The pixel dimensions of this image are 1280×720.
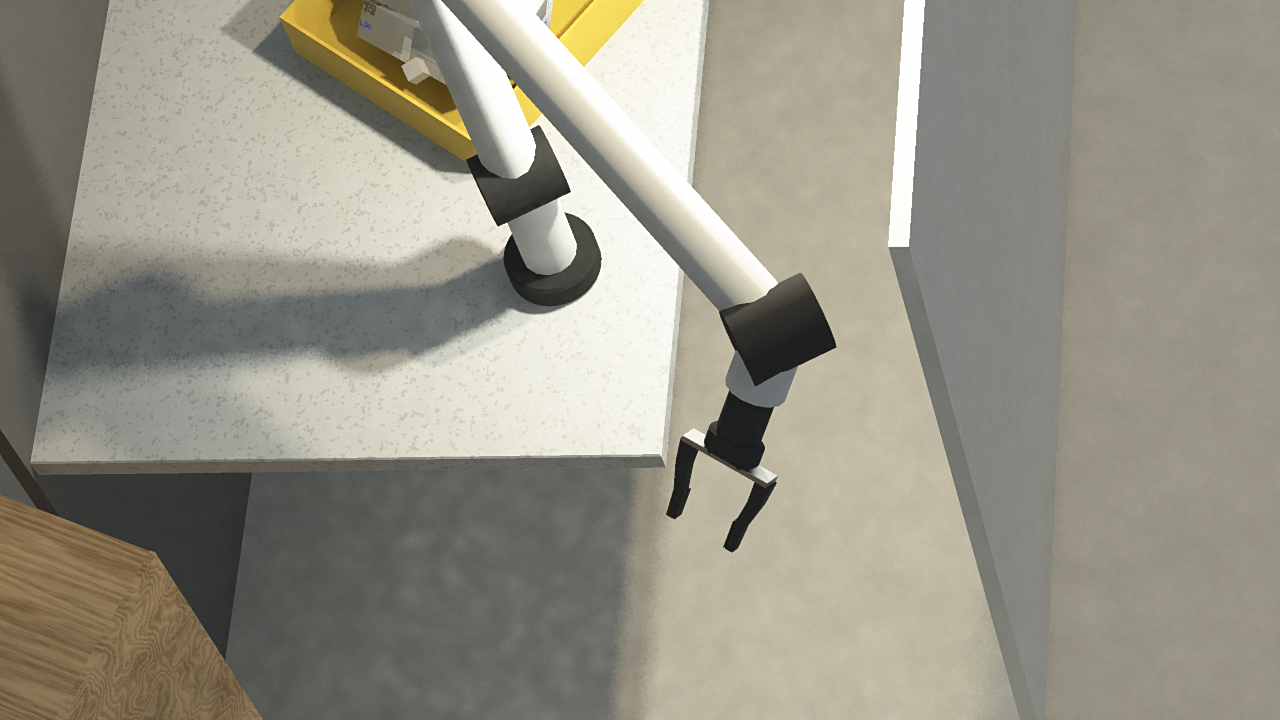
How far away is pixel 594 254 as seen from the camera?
4.749 meters

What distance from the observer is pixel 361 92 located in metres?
4.944

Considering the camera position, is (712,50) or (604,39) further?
(712,50)

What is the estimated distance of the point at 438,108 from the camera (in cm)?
491.8

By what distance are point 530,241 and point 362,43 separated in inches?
16.98

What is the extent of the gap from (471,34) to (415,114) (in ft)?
1.910

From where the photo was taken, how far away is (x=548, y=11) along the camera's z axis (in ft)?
15.868

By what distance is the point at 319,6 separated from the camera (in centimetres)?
497.9

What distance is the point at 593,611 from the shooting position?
541.8 cm

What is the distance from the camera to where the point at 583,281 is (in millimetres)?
4743

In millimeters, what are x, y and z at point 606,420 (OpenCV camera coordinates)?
(-36, 66, 4682)

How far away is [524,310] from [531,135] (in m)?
0.262

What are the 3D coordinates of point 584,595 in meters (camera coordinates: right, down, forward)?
(-0.070, 0.296, 5.431)

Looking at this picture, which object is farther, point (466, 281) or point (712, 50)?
point (712, 50)

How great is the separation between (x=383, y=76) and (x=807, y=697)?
3.145ft

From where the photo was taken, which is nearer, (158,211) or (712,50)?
(158,211)

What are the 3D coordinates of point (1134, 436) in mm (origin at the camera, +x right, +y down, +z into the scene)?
(617, 95, 5392)

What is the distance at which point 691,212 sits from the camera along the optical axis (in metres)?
4.173

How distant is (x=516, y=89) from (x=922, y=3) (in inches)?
25.83

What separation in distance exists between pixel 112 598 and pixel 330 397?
0.847 meters

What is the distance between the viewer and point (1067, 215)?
18.258ft
